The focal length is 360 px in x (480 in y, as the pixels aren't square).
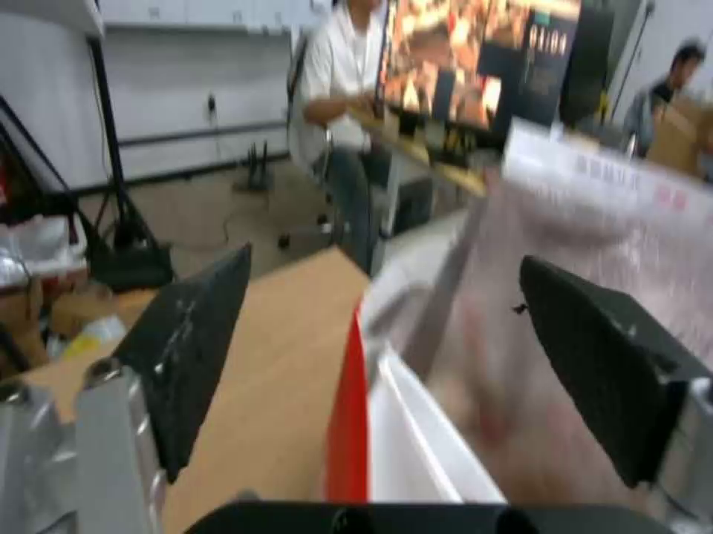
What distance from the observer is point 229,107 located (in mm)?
2798

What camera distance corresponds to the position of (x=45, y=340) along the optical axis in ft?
4.736

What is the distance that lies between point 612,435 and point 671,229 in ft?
0.888

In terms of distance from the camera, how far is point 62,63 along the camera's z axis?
6.700ft

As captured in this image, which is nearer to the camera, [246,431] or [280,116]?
[246,431]

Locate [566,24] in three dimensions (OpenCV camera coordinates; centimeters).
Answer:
(68.9, -60.2, 116.9)

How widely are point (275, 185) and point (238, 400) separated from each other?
257.3cm

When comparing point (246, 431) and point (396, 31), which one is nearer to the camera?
point (246, 431)

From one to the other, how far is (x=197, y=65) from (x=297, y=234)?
1.155m

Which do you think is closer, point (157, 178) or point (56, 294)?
point (56, 294)

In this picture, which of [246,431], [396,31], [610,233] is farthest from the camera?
[396,31]

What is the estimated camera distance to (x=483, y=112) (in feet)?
4.130

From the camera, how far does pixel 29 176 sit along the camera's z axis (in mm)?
1951

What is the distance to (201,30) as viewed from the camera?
8.091 ft

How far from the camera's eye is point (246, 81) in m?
2.811

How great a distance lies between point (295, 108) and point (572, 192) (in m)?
1.802

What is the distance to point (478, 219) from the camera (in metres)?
0.318

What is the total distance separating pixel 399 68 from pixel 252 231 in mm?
1484

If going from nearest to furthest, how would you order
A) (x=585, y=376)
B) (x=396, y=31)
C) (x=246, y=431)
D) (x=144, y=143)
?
(x=585, y=376)
(x=246, y=431)
(x=396, y=31)
(x=144, y=143)

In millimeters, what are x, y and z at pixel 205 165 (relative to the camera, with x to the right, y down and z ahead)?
(-1159, -611, 2807)

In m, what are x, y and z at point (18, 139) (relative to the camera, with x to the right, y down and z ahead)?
(-1.904, -0.557, 2.037)

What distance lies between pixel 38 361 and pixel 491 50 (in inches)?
71.35

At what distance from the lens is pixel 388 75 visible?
49.10 inches
